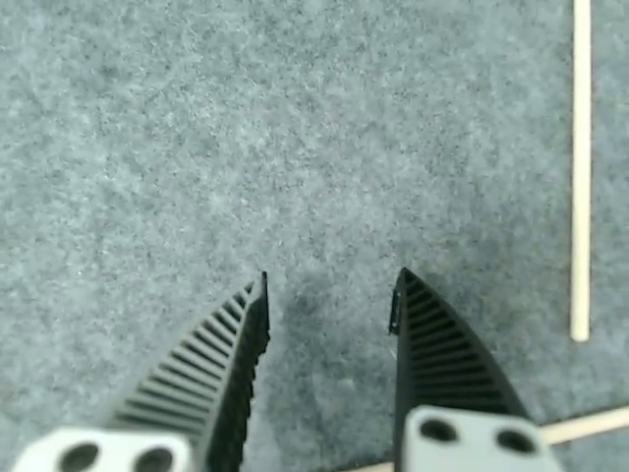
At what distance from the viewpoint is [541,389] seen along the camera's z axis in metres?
0.159

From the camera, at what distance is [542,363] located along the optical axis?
0.160 meters

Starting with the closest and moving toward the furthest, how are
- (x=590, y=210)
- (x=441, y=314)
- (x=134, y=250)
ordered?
(x=441, y=314) < (x=134, y=250) < (x=590, y=210)

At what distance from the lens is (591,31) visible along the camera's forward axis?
0.584 feet

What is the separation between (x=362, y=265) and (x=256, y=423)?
64 mm

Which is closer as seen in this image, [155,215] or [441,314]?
[441,314]

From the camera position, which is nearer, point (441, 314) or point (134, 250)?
point (441, 314)

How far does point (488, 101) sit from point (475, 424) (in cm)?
13.2

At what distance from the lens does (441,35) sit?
16.9 centimetres

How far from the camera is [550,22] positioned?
17.6cm

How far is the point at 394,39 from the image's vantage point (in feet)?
0.548

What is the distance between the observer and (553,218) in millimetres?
167

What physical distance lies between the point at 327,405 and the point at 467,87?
12.7 cm

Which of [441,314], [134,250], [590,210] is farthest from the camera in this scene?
[590,210]

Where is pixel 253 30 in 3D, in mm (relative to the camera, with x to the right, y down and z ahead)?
(-22, -75, 162)

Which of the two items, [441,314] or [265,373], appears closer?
[441,314]

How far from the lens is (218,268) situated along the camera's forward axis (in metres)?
0.151

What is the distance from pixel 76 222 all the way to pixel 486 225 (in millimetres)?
144

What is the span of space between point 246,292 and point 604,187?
144 mm

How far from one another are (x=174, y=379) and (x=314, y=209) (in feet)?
0.272

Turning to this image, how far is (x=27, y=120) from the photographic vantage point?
15.0 centimetres

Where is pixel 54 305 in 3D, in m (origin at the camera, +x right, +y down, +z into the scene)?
(-0.084, 0.022, 0.144)

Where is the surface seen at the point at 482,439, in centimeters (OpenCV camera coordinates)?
(2.7, 3.2, 7.1)
